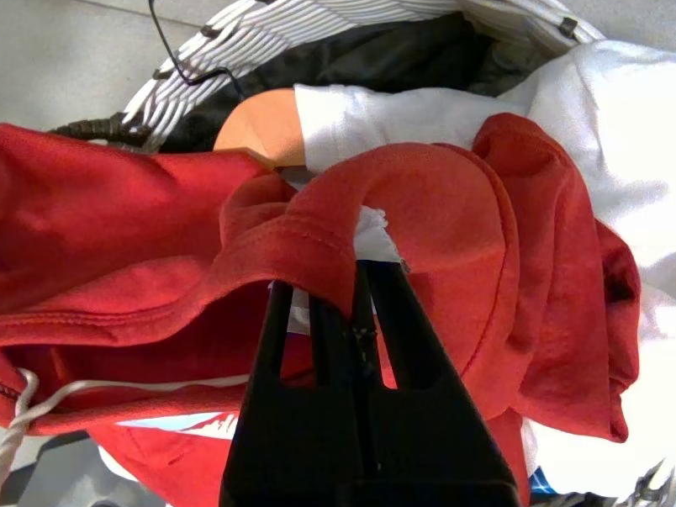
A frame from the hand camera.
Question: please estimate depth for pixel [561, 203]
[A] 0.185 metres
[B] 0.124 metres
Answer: [A]

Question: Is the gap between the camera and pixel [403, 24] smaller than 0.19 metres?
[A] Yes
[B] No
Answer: [B]

